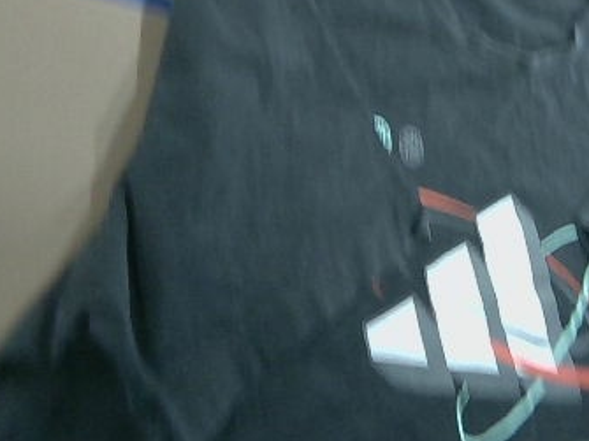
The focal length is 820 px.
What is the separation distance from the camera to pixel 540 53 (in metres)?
0.521

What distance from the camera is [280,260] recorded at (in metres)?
0.404

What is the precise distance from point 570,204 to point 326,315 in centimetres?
20.1

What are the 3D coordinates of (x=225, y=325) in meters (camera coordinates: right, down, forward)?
(-0.031, 0.048, 0.385)

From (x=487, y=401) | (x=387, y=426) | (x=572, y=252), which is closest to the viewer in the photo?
(x=387, y=426)

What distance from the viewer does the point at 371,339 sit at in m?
0.428

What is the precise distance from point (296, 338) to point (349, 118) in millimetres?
119

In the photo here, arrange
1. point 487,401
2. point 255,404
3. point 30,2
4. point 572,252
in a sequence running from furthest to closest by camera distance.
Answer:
point 572,252 > point 487,401 > point 255,404 > point 30,2

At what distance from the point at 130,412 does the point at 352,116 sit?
18.4 cm

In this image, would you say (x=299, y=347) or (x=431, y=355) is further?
(x=431, y=355)

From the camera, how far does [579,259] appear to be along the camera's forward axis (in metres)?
0.517

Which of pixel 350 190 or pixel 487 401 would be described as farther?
pixel 487 401

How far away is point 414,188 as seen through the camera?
45.3 cm

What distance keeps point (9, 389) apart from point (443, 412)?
224 millimetres

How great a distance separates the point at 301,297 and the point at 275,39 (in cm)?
13.1

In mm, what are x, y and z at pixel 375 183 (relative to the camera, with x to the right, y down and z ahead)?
(44, -20, 439)

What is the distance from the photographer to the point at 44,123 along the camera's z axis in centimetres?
35.3

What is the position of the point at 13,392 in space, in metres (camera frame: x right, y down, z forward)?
(-0.108, 0.066, 0.335)

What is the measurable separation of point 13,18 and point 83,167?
0.069 meters

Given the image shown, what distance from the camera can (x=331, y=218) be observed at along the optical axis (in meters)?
0.422

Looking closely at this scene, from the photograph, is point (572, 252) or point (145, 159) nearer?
point (145, 159)

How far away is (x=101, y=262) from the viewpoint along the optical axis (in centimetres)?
35.7

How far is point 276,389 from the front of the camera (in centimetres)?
39.7
